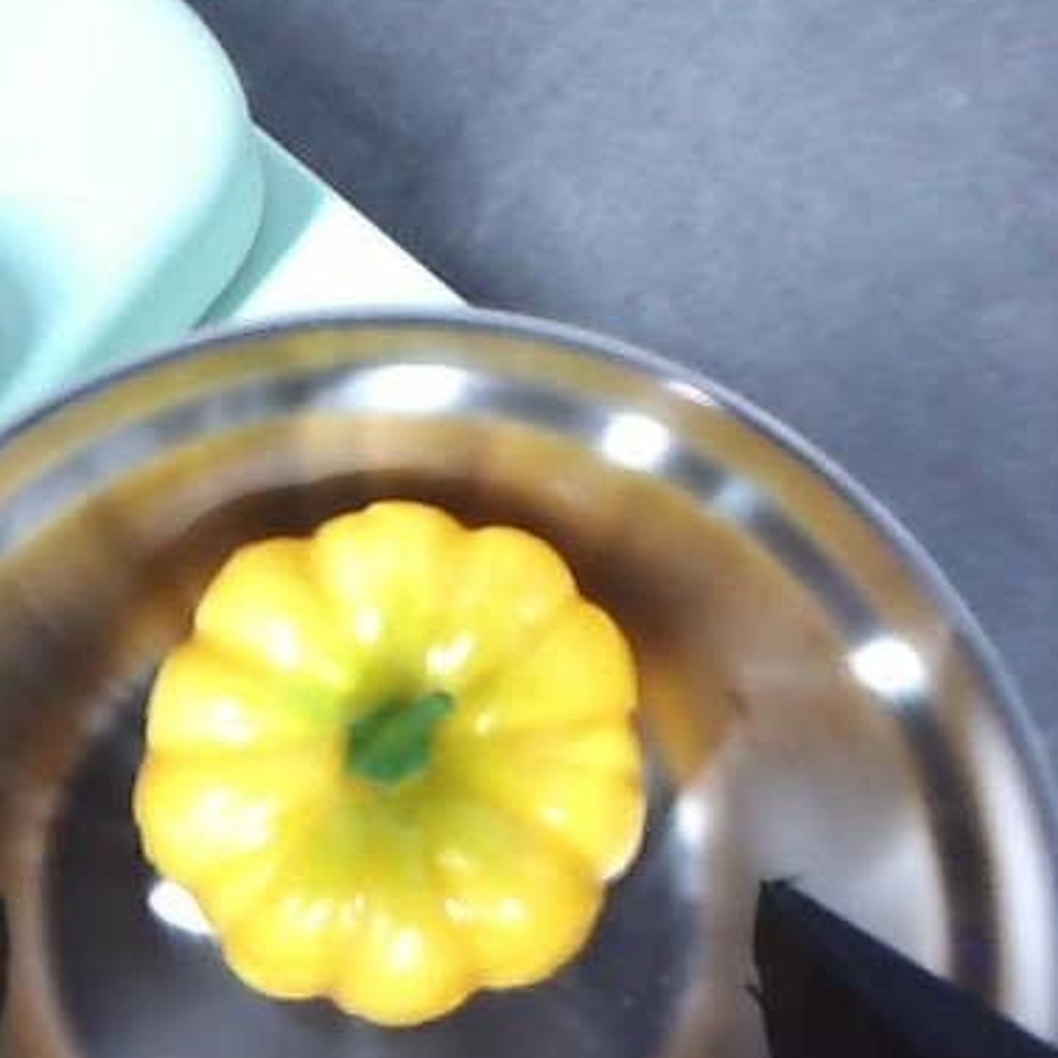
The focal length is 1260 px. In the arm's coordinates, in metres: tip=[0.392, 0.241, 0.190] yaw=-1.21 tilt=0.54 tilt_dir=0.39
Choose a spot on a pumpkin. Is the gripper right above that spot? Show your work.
Pumpkin: at (390, 759)
Where the gripper would land: (385, 901)
Gap right in the image ≈ 0.001 m
Gap up in the image ≈ 0.019 m
Image right, in the arm's axes = (cos(yaw), sin(yaw)) = (cos(-1.21), sin(-1.21)) = (0.353, -0.936)
Image up, in the arm's axes = (-sin(yaw), cos(yaw)) = (0.936, 0.353)
Move = gap right · image right + gap up · image up = 0.001 · (0.353, -0.936) + 0.019 · (0.936, 0.353) = (0.018, 0.006) m
Goal = tip + move = (0.392, 0.241) + (0.018, 0.006) = (0.410, 0.247) m
Distance to move = √(0.018² + 0.006²) = 0.019 m
Lined up (within 0.02 m)? 0.019 < 0.02, so yes
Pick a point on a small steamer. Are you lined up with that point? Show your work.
Small steamer: at (860, 687)
Where the gripper would land: (385, 901)
Gap right in the image ≈ 0.056 m
Gap up in the image ≈ 0.028 m
Image right, in the arm's axes = (cos(yaw), sin(yaw)) = (cos(-1.21), sin(-1.21)) = (0.353, -0.936)
Image up, in the arm's axes = (-sin(yaw), cos(yaw)) = (0.936, 0.353)
Move = gap right · image right + gap up · image up = 0.056 · (0.353, -0.936) + 0.028 · (0.936, 0.353) = (0.046, -0.043) m
Goal = tip + move = (0.392, 0.241) + (0.046, -0.043) = (0.438, 0.198) m
Distance to move = √(0.046² + (-0.043)²) = 0.063 m
Lined up (within 0.02 m)? 0.063 ≥ 0.02, so no
